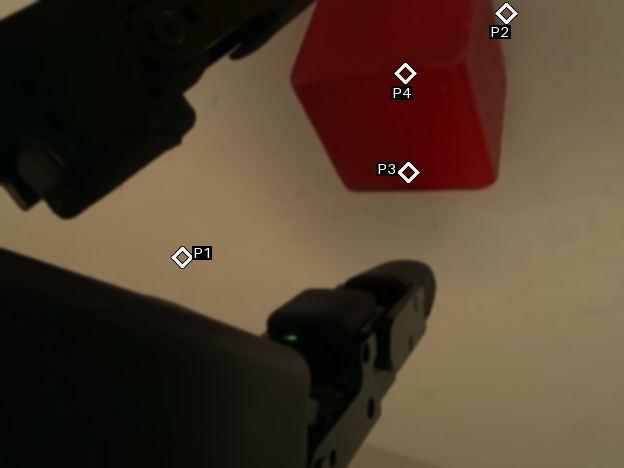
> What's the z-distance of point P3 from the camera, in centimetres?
About 18.9 cm.
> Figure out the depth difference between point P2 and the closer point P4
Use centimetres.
About 3.4 cm.
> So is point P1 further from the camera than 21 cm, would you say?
Yep.
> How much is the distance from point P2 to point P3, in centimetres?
About 5.8 cm.
